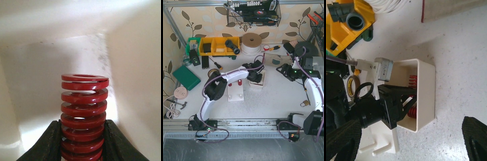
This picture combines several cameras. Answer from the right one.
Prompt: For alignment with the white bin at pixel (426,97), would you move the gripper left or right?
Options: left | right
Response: right

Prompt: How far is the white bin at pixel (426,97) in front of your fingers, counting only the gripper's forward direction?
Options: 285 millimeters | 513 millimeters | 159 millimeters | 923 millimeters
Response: 159 millimeters

